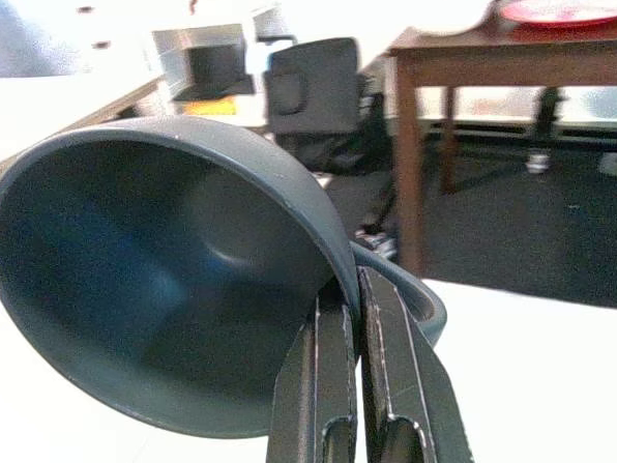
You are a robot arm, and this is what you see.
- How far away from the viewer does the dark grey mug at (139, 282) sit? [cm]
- 13.5 cm
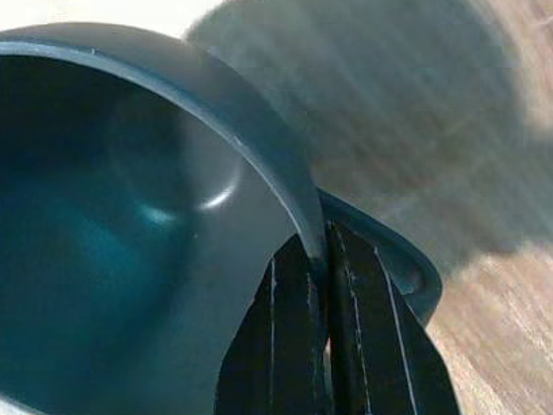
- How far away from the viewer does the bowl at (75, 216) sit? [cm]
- 15.3 cm
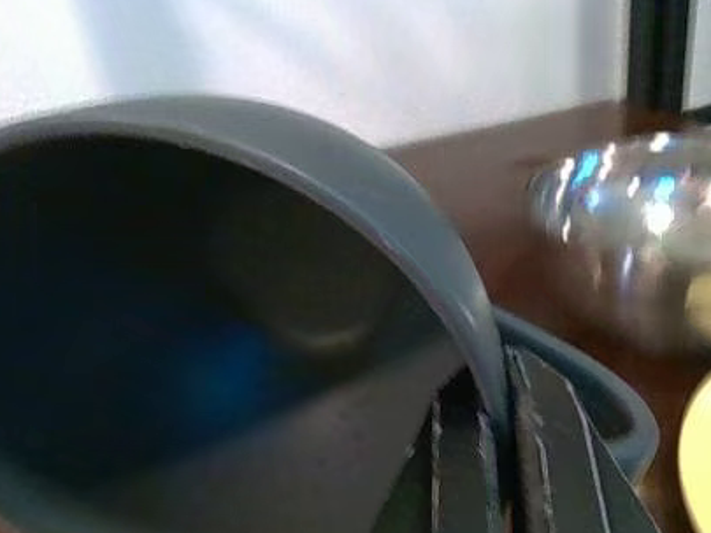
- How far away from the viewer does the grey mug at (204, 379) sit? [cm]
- 14.0 cm
